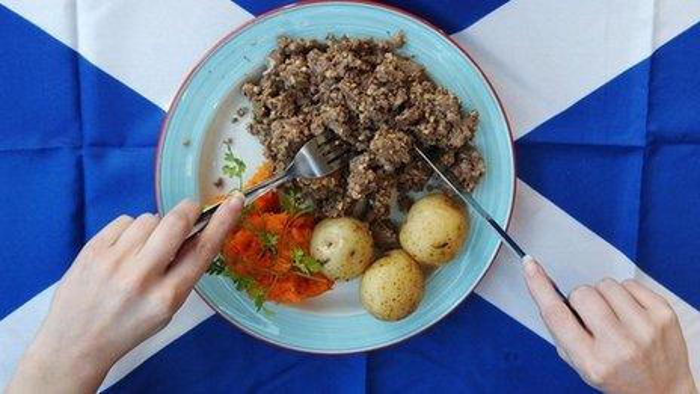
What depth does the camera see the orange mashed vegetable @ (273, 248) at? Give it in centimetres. approx. 92.6 centimetres
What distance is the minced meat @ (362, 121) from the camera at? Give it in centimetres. approx. 90.8 centimetres
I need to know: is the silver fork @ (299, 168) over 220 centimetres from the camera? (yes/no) no
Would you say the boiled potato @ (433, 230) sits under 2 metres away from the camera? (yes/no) yes
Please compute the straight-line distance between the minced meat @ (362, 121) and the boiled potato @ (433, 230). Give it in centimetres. approx. 9.3 centimetres
